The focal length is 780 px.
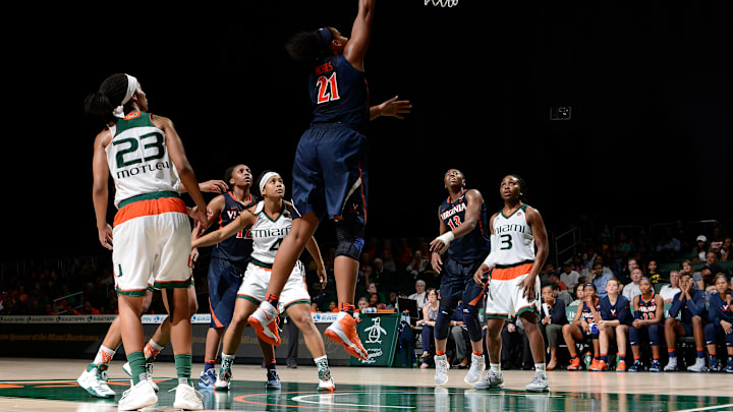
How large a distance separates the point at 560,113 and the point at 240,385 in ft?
43.1

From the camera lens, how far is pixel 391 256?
17.6m

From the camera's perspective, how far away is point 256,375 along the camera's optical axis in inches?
392

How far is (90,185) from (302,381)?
14.5m

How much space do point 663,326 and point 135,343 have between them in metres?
9.51

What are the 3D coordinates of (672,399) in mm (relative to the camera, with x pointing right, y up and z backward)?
(2259, -1428, -5770)

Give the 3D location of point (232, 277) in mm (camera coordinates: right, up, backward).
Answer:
(-1294, -689, -7555)

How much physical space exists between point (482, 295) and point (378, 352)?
5.21 meters

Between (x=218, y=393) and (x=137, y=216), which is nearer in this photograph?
(x=137, y=216)

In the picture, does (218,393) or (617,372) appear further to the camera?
(617,372)

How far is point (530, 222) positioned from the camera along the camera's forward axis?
7602 millimetres

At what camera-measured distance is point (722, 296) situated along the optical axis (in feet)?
37.5

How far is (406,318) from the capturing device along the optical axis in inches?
527

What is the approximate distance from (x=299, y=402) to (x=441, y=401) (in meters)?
1.02

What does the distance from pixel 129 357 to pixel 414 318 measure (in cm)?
1025

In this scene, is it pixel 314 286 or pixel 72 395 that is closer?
pixel 72 395

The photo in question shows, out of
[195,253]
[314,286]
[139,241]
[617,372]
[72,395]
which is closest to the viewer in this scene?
[139,241]

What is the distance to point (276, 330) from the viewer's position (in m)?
5.39

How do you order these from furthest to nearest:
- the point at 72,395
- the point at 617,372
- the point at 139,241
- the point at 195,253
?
the point at 617,372, the point at 195,253, the point at 72,395, the point at 139,241

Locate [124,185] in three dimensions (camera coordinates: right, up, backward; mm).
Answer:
(-1455, 123, -4703)

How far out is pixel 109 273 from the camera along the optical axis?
19.6 metres

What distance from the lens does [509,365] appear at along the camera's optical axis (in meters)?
12.8

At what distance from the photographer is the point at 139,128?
4.72m
